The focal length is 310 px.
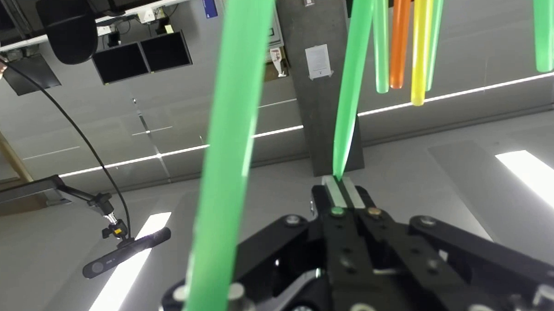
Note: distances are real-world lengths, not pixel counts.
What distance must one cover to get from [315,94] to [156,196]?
2208mm

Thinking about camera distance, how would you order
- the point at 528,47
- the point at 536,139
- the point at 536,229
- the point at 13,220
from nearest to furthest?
the point at 536,229 < the point at 536,139 < the point at 528,47 < the point at 13,220

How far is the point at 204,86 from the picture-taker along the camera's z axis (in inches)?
141.38

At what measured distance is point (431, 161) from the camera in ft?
9.363

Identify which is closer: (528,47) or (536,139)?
(536,139)

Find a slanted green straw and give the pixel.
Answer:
(230, 145)

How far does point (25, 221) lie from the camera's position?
4019 mm

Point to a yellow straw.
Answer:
(420, 62)

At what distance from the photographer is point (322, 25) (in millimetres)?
2818

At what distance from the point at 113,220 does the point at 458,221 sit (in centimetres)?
209.0

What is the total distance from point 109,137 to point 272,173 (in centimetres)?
214.9

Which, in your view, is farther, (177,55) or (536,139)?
(177,55)

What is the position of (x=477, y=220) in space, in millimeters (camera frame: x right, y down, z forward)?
(1273, 415, 2003)

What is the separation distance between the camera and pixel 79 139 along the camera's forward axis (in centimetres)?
405.4

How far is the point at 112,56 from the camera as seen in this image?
131.08 inches

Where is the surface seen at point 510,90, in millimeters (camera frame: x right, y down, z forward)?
(2542, -705, 3442)

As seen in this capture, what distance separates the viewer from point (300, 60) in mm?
2980

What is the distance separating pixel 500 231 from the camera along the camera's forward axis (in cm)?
185.6

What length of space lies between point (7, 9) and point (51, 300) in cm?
252.1
